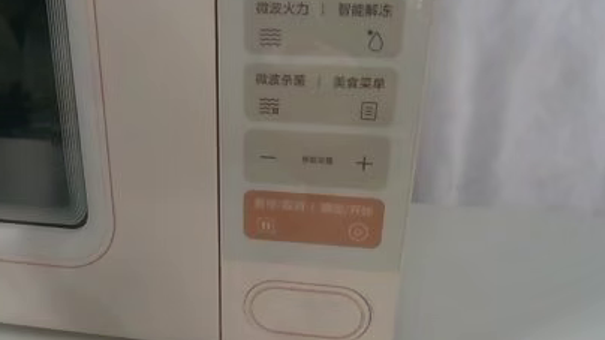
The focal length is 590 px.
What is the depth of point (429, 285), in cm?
37.0
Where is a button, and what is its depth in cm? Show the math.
Location: (306, 312)
Endpoints: (244, 304), (371, 316)
Apparent span = sqrt((371 - 244)**2 + (316 - 304)**2) = 128 px
True span ~ 5.7 cm
Distance = focal length * true span / apparent span = 590 * 5.7 / 128 = 26.3 cm
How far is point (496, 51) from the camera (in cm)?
50.1
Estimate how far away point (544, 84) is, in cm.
50.5
